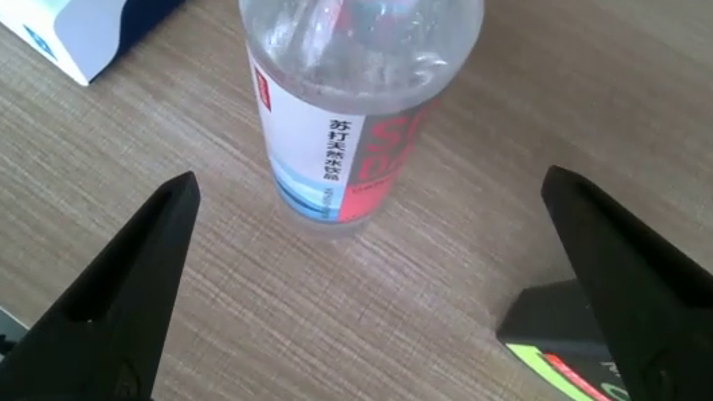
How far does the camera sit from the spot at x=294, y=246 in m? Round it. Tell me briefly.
0.24 meters.

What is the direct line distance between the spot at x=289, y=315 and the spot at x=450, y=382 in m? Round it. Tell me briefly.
I get 0.09 meters.

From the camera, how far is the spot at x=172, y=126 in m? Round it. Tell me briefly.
I'd say 0.25 meters.

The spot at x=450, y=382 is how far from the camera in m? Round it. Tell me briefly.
About 0.23 meters from the camera.

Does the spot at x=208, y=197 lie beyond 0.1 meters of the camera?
yes

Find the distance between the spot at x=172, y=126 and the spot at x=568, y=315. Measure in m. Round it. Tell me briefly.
Just about 0.23 meters.

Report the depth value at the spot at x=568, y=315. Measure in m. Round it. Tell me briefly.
It's roughly 0.20 meters from the lens.

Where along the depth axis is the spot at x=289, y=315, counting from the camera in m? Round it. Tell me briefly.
Its depth is about 0.23 meters.

